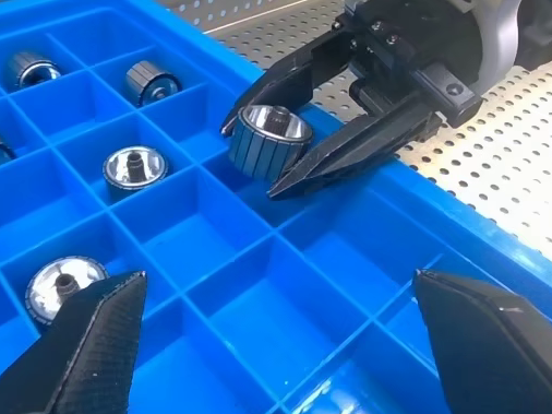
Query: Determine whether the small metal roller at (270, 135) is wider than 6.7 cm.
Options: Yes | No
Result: No
